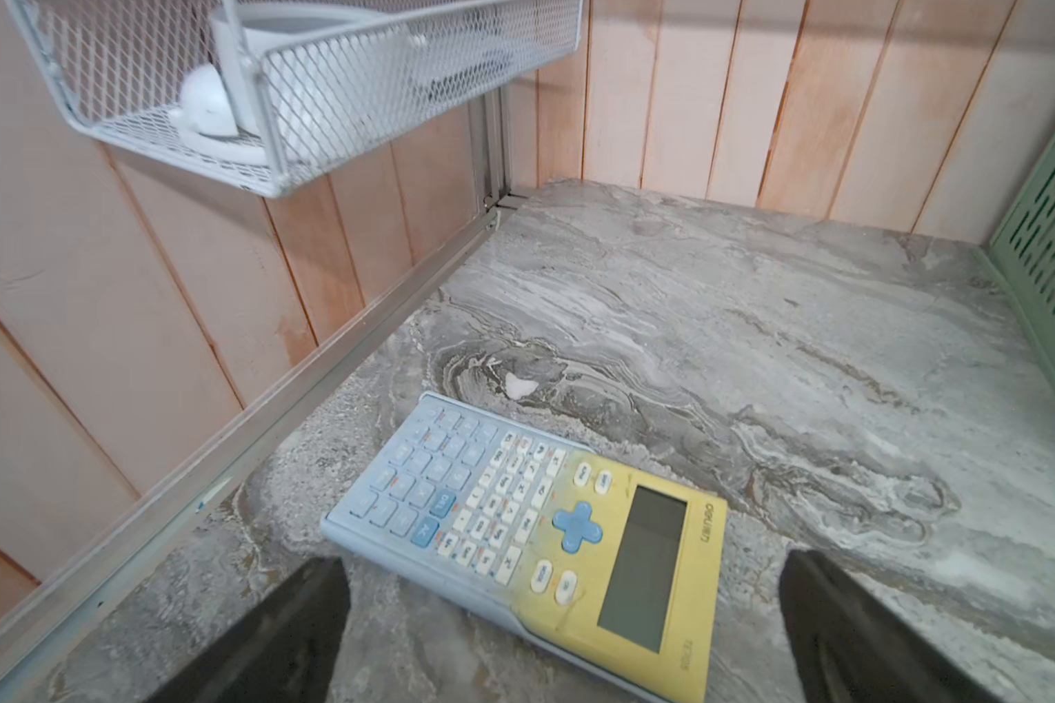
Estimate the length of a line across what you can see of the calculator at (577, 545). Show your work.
Physical size: about 15.7 cm
Endpoints: (382, 447), (714, 615)
Size in pixels = sqrt((714 - 382)^2 + (615 - 447)^2) = 372 px
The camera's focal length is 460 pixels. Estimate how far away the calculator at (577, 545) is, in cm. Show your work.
Depth = focal length * physical size / size in pixels = 460 * 15.7 / 372 = 19.4 cm
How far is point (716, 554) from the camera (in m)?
0.187
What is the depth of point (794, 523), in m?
0.213
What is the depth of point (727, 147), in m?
0.451
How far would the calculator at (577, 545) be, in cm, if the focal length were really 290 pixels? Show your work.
Depth = focal length * physical size / size in pixels = 290 * 15.7 / 372 = 12.2 cm
